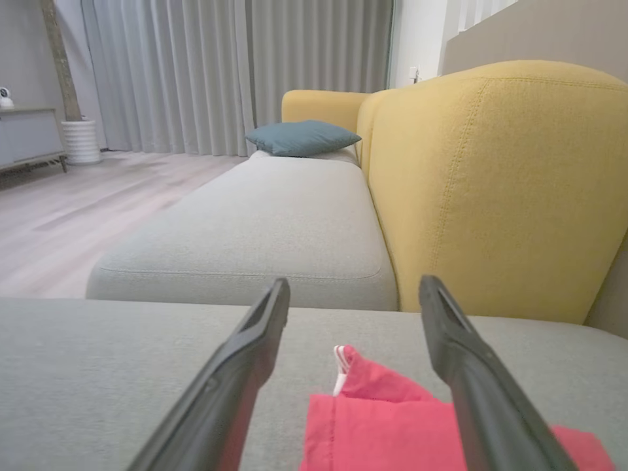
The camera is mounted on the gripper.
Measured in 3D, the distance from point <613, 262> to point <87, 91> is 425.7 centimeters.
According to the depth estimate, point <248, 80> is 346.0 centimeters from the camera.
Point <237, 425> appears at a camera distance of 6.9 centimeters.
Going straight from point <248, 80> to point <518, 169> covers 351.7 centimeters.
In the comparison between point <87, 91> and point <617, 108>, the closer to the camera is point <617, 108>.
